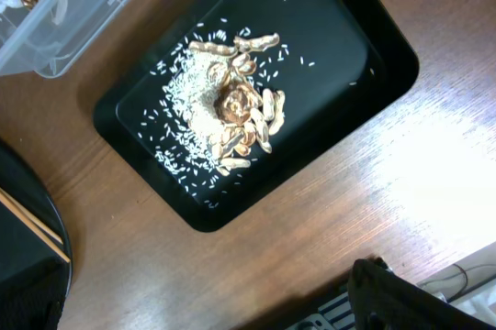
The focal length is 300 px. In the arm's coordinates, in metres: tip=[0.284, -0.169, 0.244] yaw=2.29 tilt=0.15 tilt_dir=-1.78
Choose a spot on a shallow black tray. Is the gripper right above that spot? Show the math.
Shallow black tray: at (342, 33)
Where the gripper would land: (227, 129)
Error right in the picture ≈ 0.109 m
Error up in the picture ≈ 0.096 m
Picture right, in the arm's axes = (cos(yaw), sin(yaw)) = (cos(2.29), sin(2.29)) = (-0.659, 0.752)
Picture up, in the arm's axes = (-sin(yaw), cos(yaw)) = (-0.752, -0.659)
Move = error right × picture right + error up × picture up = 0.109 × (-0.659, 0.752) + 0.096 × (-0.752, -0.659) = (-0.144, 0.019) m
New position = tip + move = (0.284, -0.169) + (-0.144, 0.019) = (0.140, -0.150) m
Distance to move = √((-0.144)² + 0.019²) = 0.145 m
Lined up (within 0.02 m)? 0.145 ≥ 0.02, so no
